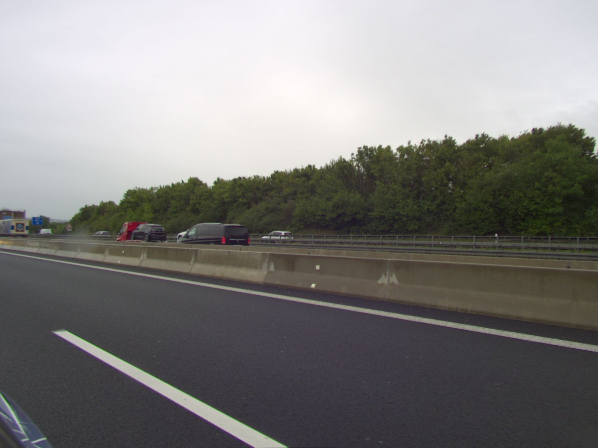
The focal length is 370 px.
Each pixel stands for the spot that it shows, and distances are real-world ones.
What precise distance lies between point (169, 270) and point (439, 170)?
135 feet

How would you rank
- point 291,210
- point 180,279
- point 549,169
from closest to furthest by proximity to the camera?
point 180,279 → point 549,169 → point 291,210

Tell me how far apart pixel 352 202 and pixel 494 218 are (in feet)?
57.3

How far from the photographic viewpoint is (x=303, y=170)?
6872 centimetres

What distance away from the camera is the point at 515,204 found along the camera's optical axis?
123ft

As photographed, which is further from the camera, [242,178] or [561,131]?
[242,178]

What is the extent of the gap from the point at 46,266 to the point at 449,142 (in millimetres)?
46610

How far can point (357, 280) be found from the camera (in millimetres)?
7839

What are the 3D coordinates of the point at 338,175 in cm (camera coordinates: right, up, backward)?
(584, 703, -5563)

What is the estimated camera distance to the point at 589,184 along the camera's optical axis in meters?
36.4

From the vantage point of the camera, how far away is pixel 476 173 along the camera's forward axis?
44122mm

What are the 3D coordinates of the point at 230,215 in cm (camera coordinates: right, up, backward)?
(-1297, 159, -7147)

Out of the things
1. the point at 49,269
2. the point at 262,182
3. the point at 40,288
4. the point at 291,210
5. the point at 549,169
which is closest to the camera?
the point at 40,288

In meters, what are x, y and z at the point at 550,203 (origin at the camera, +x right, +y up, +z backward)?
(24.75, 1.98, -36.34)

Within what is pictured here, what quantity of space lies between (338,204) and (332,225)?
12.0ft

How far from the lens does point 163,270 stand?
13.0 m

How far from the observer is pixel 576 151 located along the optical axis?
114 ft

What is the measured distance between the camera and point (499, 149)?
44499 mm

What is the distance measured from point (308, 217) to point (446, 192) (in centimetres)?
2047

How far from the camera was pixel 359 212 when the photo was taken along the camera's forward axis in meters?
49.6

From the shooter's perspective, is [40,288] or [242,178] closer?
[40,288]

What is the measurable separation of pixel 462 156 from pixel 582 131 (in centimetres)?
1186
